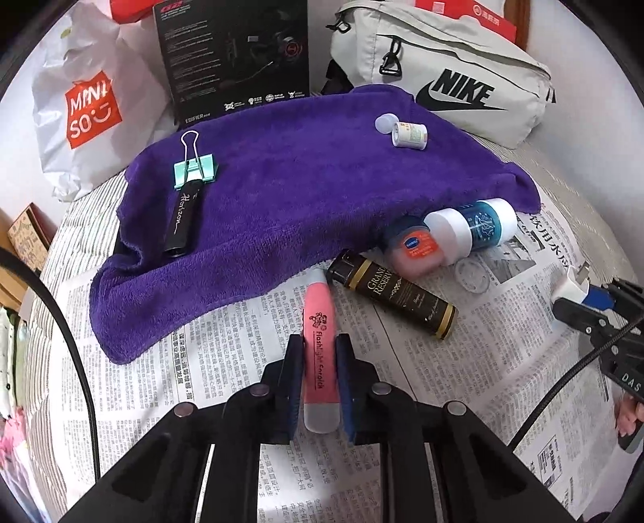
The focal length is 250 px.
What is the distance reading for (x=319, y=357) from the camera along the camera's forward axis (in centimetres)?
10.9

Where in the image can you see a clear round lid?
(473, 276)

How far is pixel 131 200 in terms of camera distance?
0.15 m

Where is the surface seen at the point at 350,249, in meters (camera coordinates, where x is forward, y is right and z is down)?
(0.145, 0.019, -0.018)

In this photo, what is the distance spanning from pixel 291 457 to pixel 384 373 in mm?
63

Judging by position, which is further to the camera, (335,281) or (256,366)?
(335,281)

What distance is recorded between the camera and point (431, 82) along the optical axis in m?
0.23

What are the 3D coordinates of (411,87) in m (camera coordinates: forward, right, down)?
(0.242, 0.127, -0.262)

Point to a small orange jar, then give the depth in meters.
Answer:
(415, 250), 0.135 meters

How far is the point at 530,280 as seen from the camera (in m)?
0.14

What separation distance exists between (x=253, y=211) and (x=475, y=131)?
34.9 centimetres

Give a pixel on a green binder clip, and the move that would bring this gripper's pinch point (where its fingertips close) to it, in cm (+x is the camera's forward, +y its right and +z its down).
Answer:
(195, 171), offset (6.2, -11.3, -13.4)

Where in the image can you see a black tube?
(183, 223)

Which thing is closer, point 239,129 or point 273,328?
point 273,328

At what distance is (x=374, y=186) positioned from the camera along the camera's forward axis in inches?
7.37

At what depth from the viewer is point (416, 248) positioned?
0.14 metres

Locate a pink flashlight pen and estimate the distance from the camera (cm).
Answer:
[319,322], 11.9 cm

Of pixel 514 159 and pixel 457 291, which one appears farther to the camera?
pixel 514 159

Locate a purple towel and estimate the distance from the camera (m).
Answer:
[290, 185], 0.189 m

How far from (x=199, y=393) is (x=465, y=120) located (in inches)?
17.02

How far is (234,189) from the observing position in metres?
0.19

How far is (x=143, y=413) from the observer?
10.2cm
